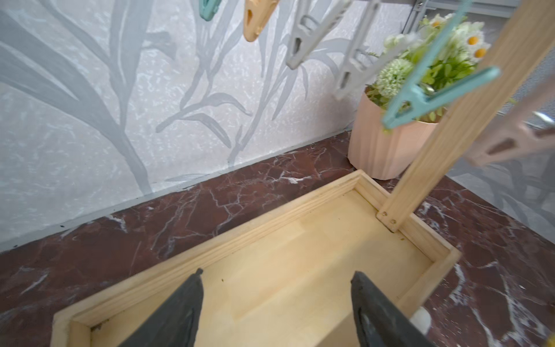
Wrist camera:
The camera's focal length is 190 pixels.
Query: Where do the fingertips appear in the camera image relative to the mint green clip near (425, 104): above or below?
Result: In the camera image, the fingertips are below the mint green clip near (425, 104).
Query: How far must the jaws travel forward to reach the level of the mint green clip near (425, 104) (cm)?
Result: Roughly 6.4 centimetres ahead of the tips.
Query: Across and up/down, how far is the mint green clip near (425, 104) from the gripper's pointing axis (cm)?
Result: It's 9.3 centimetres to the right and 6.9 centimetres up.
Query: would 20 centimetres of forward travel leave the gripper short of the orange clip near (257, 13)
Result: no
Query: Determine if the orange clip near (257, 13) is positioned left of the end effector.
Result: yes
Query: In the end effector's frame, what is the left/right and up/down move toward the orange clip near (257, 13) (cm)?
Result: In the gripper frame, pointing the fingers straight at the orange clip near (257, 13) calls for a shift of 1.6 centimetres to the left and 12.5 centimetres up.
